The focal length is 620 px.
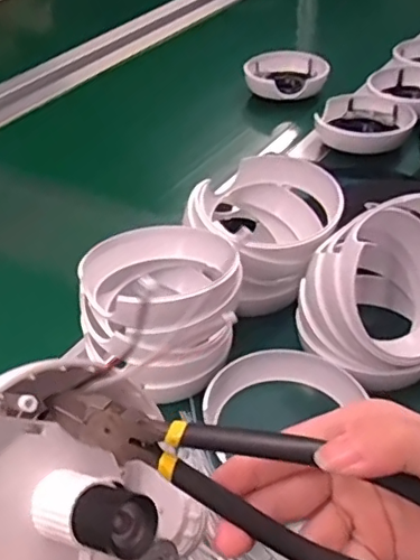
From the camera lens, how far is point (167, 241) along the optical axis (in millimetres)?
492

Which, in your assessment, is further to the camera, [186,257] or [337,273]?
[186,257]

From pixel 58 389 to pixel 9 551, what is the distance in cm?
6.5

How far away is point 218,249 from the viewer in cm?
49.5

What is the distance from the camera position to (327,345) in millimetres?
474

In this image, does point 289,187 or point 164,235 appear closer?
point 164,235

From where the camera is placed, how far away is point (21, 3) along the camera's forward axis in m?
1.843

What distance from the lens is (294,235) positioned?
592mm

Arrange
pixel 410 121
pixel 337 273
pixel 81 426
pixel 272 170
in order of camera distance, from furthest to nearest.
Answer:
pixel 410 121 > pixel 272 170 > pixel 337 273 > pixel 81 426

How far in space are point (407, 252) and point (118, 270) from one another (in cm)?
23.3

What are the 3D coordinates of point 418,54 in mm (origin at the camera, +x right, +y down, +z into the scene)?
(312, -338, 979)

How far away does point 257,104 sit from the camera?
3.072 feet

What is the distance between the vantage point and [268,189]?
0.591 m

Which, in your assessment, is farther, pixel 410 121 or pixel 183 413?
pixel 410 121

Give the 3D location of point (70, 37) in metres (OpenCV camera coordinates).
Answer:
(-0.428, -0.737, 1.916)

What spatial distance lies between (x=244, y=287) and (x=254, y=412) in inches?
4.33

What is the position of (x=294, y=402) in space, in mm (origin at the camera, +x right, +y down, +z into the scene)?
(65, 96, 487)

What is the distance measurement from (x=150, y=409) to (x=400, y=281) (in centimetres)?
33.1

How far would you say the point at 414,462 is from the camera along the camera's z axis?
0.206 metres

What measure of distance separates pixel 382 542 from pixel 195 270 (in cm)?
31.5

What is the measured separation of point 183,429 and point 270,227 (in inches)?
15.37

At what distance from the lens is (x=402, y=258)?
20.55 inches

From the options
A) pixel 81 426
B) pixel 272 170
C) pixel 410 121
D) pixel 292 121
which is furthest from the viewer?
pixel 292 121
